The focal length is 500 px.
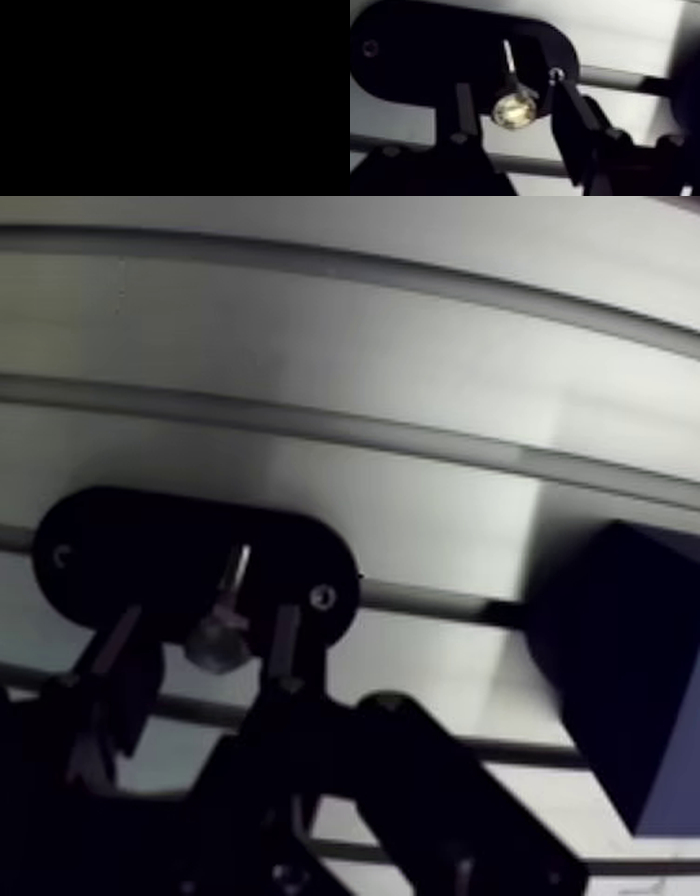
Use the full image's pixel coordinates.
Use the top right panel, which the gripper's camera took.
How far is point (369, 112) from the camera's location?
8.71 inches

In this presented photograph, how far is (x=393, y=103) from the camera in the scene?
0.728ft

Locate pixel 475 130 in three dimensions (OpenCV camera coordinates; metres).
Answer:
(-0.014, 0.010, 0.144)

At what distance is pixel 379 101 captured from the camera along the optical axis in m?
0.22

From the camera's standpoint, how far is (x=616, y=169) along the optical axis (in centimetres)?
12.4

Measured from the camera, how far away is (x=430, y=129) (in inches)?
9.06

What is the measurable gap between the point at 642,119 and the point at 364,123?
0.453 ft

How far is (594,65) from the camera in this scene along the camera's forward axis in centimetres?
23.6

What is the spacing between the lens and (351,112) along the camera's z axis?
0.22m

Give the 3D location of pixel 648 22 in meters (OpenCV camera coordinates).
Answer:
(0.061, -0.036, 0.236)

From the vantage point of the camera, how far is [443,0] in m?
0.21

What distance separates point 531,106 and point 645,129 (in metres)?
0.10

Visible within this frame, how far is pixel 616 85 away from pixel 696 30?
0.167ft

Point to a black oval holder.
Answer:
(412, 47)

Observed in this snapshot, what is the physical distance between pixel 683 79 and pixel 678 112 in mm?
17
